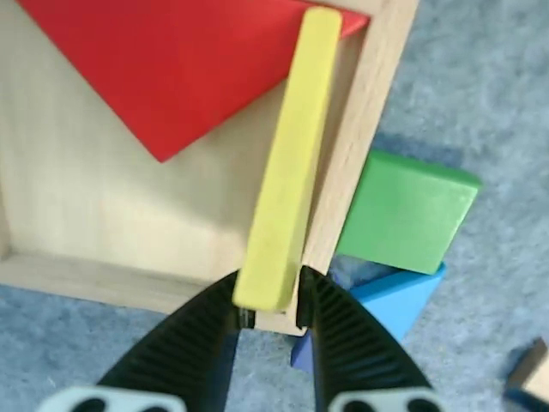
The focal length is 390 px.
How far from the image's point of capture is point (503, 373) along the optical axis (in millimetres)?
169

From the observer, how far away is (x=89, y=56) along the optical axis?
0.325 ft

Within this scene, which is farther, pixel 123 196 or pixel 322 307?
pixel 123 196

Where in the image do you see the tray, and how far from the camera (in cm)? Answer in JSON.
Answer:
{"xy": [87, 275], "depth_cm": 13.9}

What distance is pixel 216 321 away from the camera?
0.097m

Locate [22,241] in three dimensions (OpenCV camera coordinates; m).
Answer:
(-0.092, 0.012, 0.136)

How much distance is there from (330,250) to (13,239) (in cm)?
11.1

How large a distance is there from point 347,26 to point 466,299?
0.110m

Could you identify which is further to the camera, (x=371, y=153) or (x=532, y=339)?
(x=532, y=339)

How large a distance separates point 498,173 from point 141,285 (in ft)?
0.416

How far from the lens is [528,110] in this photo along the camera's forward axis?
0.113 meters

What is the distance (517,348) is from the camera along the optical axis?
161 millimetres

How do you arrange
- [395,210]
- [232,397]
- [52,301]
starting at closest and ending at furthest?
1. [395,210]
2. [52,301]
3. [232,397]

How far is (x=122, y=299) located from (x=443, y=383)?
14.1cm

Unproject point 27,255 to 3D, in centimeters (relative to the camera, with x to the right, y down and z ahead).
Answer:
(-9.1, 1.7, 13.7)

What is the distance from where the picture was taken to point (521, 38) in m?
0.104

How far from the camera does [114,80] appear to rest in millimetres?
102

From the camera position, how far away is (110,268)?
13.9 centimetres
